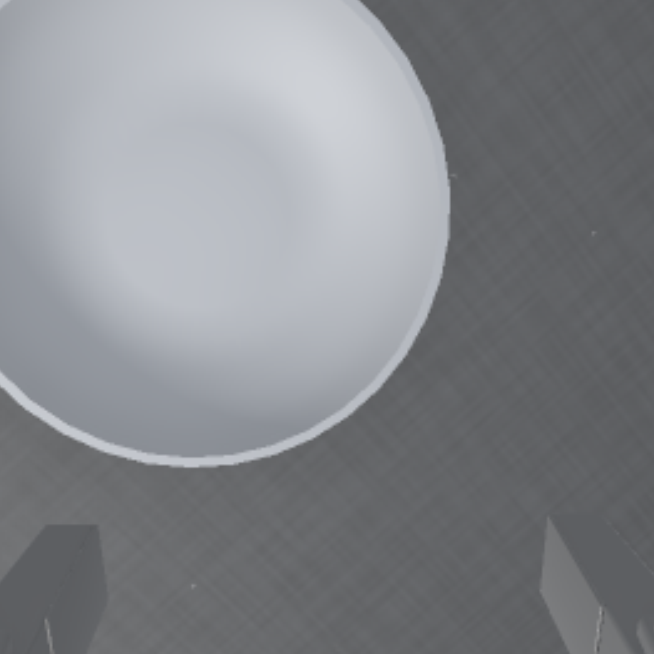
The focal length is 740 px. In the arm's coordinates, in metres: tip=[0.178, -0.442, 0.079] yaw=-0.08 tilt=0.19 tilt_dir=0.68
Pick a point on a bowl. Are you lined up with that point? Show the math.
Bowl: at (182, 195)
Spot straight below the gripper: (274, 408)
Error right in the image ≈ -0.025 m
Error up in the image ≈ 0.067 m
Image right, in the arm's axes = (cos(yaw), sin(yaw)) = (cos(-0.08), sin(-0.08)) = (0.997, -0.080)
Image up, in the arm's axes = (-sin(yaw), cos(yaw)) = (0.080, 0.997)
Move = error right × image right + error up × image up = -0.025 × (0.997, -0.080) + 0.067 × (0.080, 0.997) = (-0.020, 0.069) m
Target = tip + move = (0.178, -0.442) + (-0.020, 0.069) = (0.158, -0.373) m
Length of the move = √((-0.020)² + 0.069²) = 0.072 m
Lined up (within 0.02 m)? 0.072 ≥ 0.02, so no
